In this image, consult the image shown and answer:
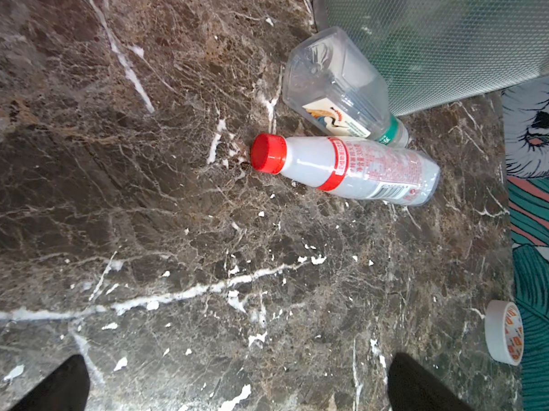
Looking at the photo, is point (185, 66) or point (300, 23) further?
point (300, 23)

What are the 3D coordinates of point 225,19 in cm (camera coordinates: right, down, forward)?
(-4.4, -15.2, 25.8)

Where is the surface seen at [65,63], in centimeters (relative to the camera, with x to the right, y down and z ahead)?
(-13.1, -8.3, 17.3)

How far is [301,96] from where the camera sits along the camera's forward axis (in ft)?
0.88

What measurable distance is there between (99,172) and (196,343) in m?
0.13

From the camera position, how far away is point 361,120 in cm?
29.0

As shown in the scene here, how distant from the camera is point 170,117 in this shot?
216 mm

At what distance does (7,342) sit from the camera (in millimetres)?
145

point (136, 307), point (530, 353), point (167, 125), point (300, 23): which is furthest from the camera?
point (530, 353)

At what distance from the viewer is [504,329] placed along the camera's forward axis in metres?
0.53

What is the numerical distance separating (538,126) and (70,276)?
0.93 metres

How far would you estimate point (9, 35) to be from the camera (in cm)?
15.5

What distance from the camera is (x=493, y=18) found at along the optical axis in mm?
253

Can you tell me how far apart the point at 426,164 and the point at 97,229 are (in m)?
0.31

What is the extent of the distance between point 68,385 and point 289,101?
25.0 centimetres

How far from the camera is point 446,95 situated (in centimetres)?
33.9

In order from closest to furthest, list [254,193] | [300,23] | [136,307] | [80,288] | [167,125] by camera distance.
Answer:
[80,288]
[136,307]
[167,125]
[254,193]
[300,23]

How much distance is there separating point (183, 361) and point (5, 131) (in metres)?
0.17

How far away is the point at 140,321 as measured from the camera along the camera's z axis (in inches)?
7.52

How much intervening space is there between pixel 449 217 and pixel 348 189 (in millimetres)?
300

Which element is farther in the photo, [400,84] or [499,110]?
[499,110]

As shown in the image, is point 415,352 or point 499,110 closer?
point 415,352

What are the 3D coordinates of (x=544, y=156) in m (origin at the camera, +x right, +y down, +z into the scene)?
(0.569, -0.099, 0.731)
